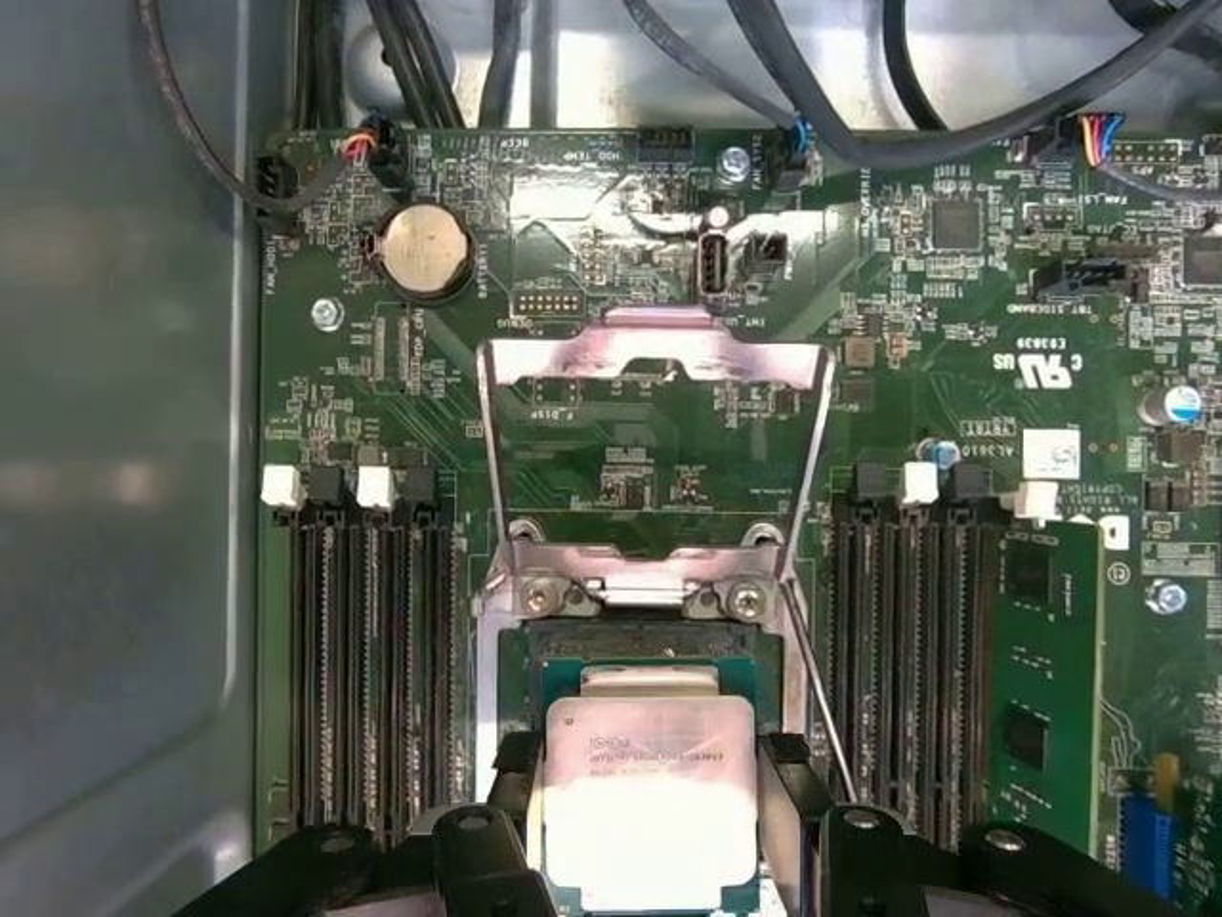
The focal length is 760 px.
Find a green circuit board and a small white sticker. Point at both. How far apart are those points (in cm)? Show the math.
Green circuit board: pixel (1003, 304), depth ≈ 17.4 cm
Small white sticker: pixel (1051, 449), depth ≈ 17.4 cm
Gap in the image plane ≈ 3.5 cm
Depth gap = 17.4 - 17.4 = 0.0 cm
Distance = sqrt(gap in the image plane^2 + depth gap^2) = sqrt(3.5^2 + 0.0^2) = 3.5 cm
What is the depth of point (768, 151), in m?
0.173
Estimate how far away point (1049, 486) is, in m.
0.153
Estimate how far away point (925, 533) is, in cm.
17.0
